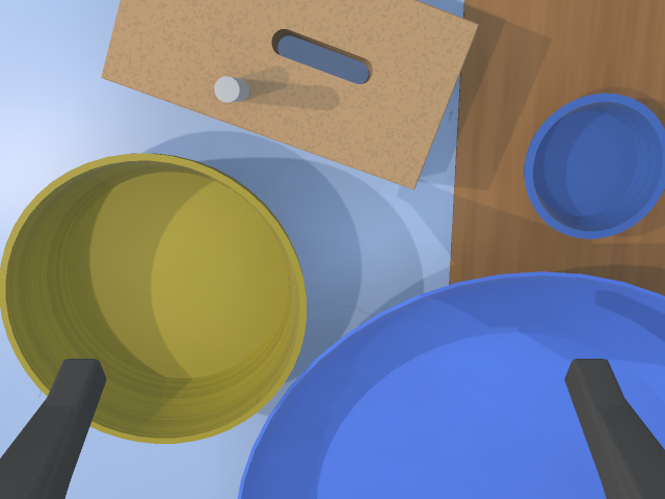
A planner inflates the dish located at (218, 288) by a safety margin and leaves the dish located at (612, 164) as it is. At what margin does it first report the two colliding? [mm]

105 millimeters.

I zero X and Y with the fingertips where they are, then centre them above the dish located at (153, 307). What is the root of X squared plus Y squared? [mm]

80 millimeters.

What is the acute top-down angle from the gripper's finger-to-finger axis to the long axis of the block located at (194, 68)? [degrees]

20 deg.

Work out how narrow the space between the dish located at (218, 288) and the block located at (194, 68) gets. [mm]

19 millimeters.

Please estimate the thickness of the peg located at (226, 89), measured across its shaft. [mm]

9 millimeters.

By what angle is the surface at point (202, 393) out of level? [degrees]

73 deg.

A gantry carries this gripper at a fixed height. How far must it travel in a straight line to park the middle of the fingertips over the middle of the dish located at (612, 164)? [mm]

120 millimeters.

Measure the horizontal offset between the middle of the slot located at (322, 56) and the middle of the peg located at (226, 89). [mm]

36 millimeters.

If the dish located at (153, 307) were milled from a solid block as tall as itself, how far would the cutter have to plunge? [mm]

40 millimeters.

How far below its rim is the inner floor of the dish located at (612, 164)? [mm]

14 millimeters.

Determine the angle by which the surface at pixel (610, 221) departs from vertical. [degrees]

16 deg.

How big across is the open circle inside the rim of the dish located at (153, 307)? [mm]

124 millimeters.

